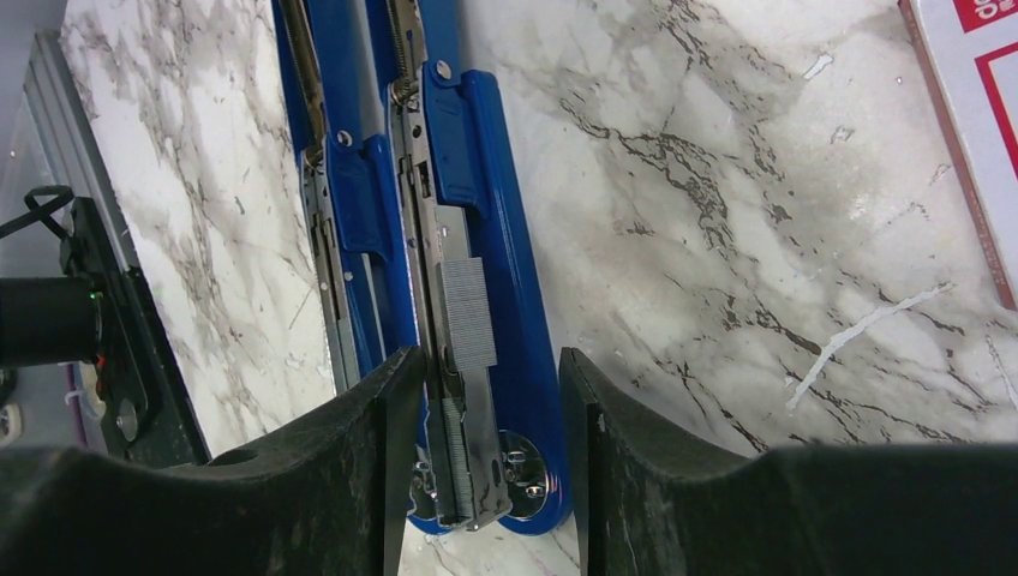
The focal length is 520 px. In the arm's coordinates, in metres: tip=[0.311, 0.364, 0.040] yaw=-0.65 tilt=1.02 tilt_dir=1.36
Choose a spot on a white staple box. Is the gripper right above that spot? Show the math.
White staple box: pixel (975, 108)
Spot straight below the gripper: (526, 351)
Offset right in the image ≈ 0.106 m
Offset up in the image ≈ 0.052 m
Image right, in the arm's axes = (cos(yaw), sin(yaw)) = (cos(-0.65), sin(-0.65)) = (0.796, -0.605)
Image up, in the arm's axes = (-sin(yaw), cos(yaw)) = (0.605, 0.796)
Move = offset right · image right + offset up · image up = 0.106 · (0.796, -0.605) + 0.052 · (0.605, 0.796) = (0.116, -0.023) m
Goal = tip + move = (0.311, 0.364) + (0.116, -0.023) = (0.427, 0.341) m
Length of the move = √(0.116² + (-0.023)²) = 0.118 m
Lined up (within 0.02 m)? 0.118 ≥ 0.02, so no
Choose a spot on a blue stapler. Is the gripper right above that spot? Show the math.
Blue stapler: pixel (498, 180)
Spot straight below the gripper: (526, 351)
Offset right in the image ≈ -0.008 m
Offset up in the image ≈ 0.054 m
Image right, in the arm's axes = (cos(yaw), sin(yaw)) = (cos(-0.65), sin(-0.65)) = (0.796, -0.605)
Image up, in the arm's axes = (-sin(yaw), cos(yaw)) = (0.605, 0.796)
Move = offset right · image right + offset up · image up = -0.008 · (0.796, -0.605) + 0.054 · (0.605, 0.796) = (0.026, 0.048) m
Goal = tip + move = (0.311, 0.364) + (0.026, 0.048) = (0.337, 0.412) m
Length of the move = √(0.026² + 0.048²) = 0.055 m
Lined up (within 0.02 m)? 0.055 ≥ 0.02, so no
